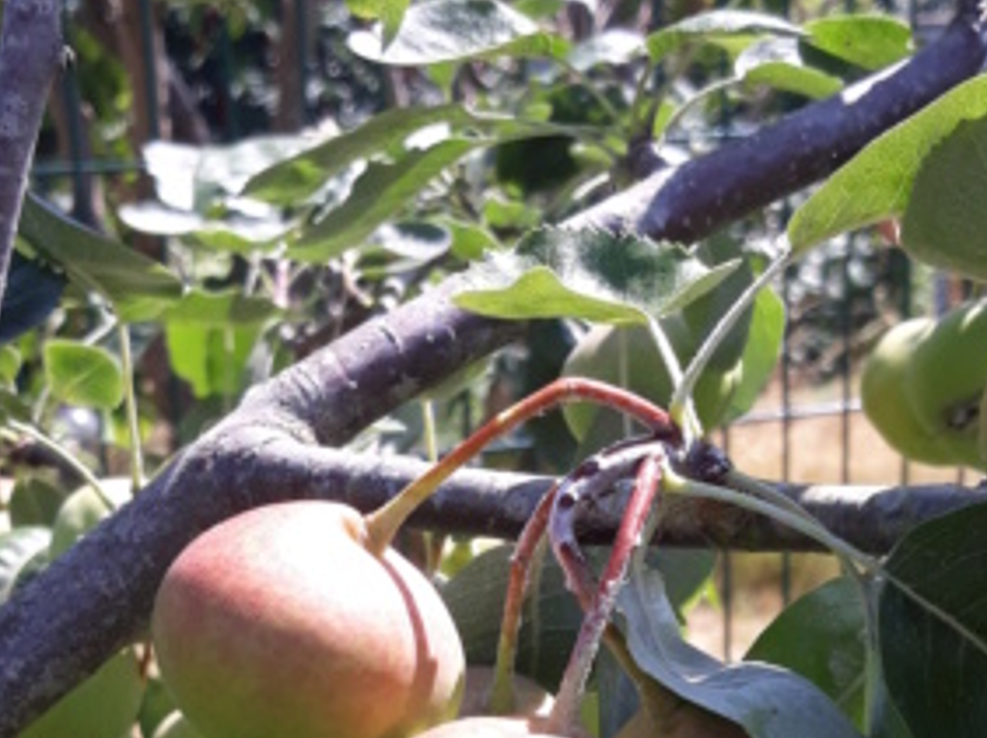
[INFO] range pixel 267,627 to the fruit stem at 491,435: 4.3 centimetres
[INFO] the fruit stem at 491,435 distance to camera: 42.9 centimetres
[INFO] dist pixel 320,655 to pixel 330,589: 1.0 centimetres
